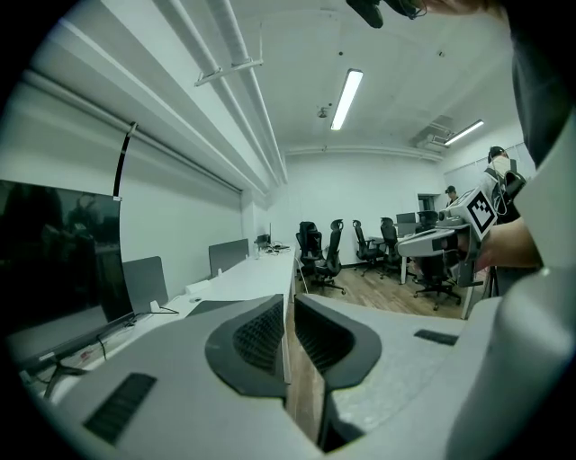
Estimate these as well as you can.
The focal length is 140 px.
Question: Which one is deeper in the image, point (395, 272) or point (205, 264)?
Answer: Point (395, 272).

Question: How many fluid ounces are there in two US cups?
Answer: 16 fluid ounces

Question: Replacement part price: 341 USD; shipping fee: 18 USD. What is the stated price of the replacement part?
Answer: 341 USD

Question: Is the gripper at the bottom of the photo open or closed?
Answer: The gripper is open, with a visible gap between its two fingers.

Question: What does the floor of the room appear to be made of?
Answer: The floor appears to be made of wood or wood-effect planks.

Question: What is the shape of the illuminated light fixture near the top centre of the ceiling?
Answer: The light fixture is a long, narrow rectangle.

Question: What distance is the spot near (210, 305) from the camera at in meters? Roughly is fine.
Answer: 0.5 m.

